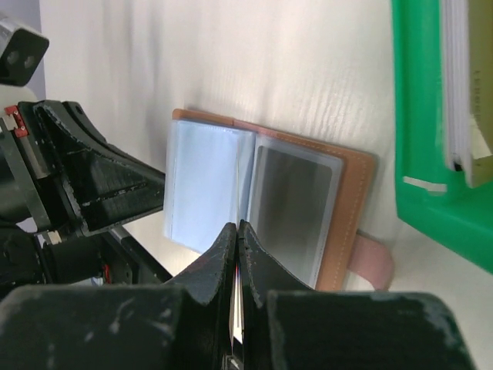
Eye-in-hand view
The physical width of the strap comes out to twenty-one millimetres.
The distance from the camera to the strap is one hundred forty-nine millimetres.
